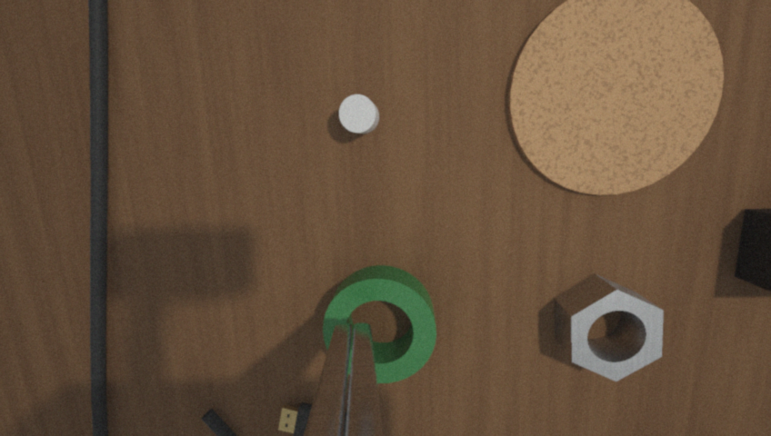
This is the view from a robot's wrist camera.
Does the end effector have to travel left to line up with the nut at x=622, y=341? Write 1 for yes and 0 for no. 0
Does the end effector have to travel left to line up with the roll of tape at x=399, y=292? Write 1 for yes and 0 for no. 0
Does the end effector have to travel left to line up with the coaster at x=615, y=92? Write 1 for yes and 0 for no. 0
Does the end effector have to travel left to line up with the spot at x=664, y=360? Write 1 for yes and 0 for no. 0
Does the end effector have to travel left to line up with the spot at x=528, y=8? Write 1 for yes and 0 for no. 0
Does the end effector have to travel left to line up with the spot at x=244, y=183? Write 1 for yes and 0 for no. 1
